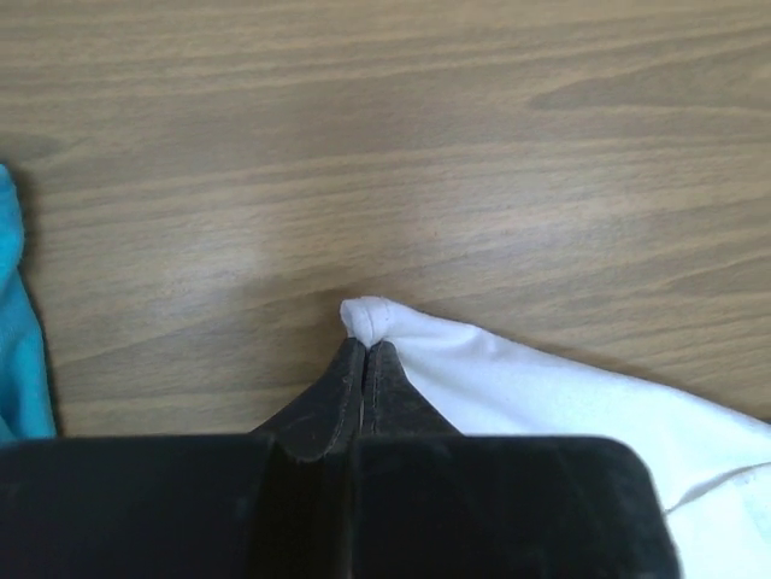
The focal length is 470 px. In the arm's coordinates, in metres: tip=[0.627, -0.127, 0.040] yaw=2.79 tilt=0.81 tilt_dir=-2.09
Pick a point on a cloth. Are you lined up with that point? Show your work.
Cloth: at (705, 452)
Going straight down, the gripper lands at: (370, 347)
Error right in the picture ~ 0.009 m
Error up in the picture ~ 0.017 m (as if seen from straight overhead; perspective puts the point's pixel below the landing spot)
Picture right, in the arm's axes = (cos(yaw), sin(yaw)) = (cos(2.79), sin(2.79)) = (-0.939, 0.344)
Picture up, in the arm's axes = (-sin(yaw), cos(yaw)) = (-0.344, -0.939)
Move = error right * picture right + error up * picture up = 0.009 * (-0.939, 0.344) + 0.017 * (-0.344, -0.939) = (-0.014, -0.013) m
Goal = tip + move = (0.627, -0.127) + (-0.014, -0.013) = (0.613, -0.140) m
Distance to move = sqrt((-0.014)**2 + (-0.013)**2) = 0.019 m
Lined up (within 0.02 m)? 0.019 < 0.02, so yes
